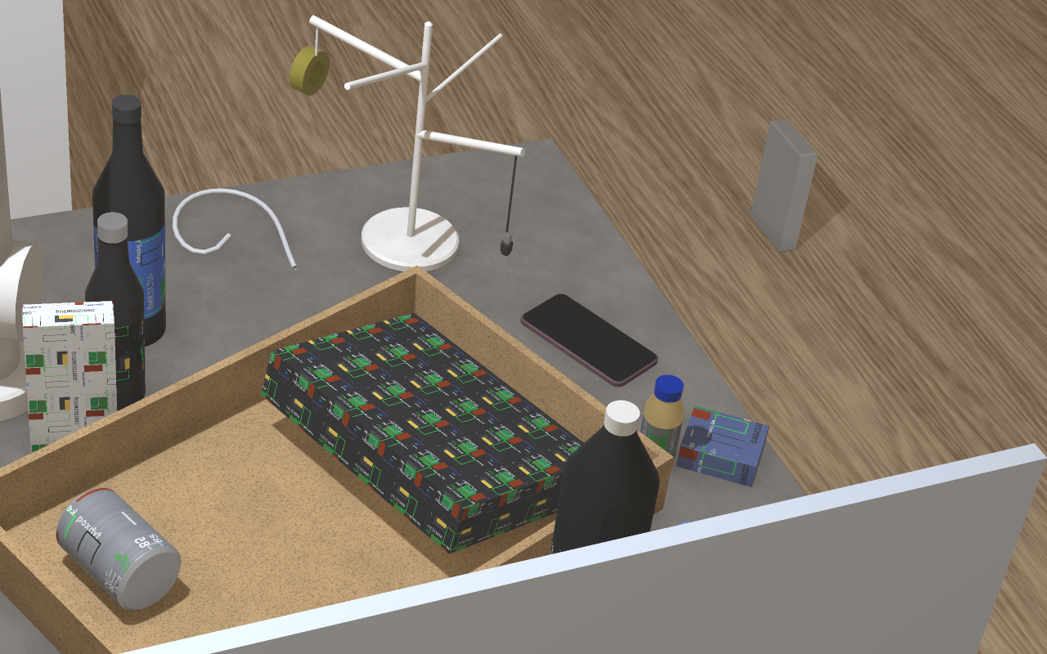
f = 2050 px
Q1. please estimate depth for the can at (118, 548)
I need it in metres. A rough figure will do. Reply in plain English.
A1. The depth is 1.9m.

Q2. Depth estimate for the point at (667, 396), please. I need it in metres. A rough figure will do. Reply in plain English.
A2. Around 2.2m.

Q3. I need to know: is the plug at (506, 244) over 1.3m from the camera?
A3. Yep.

Q4. Judging from the image, how far is the box at (424, 427) from the point at (79, 230) in metres? A rough figure will do. Reply in plain English.
A4. Best guess: 0.6m.

Q5. How far apart are the can at (118, 548) and the plug at (506, 244) in real space, point to point in metres? A rough figure will do. Reply in plain English.
A5. 0.6m

Q6. Which is the far one, the point at (694, 537) or the box at (424, 427)? Reply in plain English.
A6. The box at (424, 427) is the more distant one.

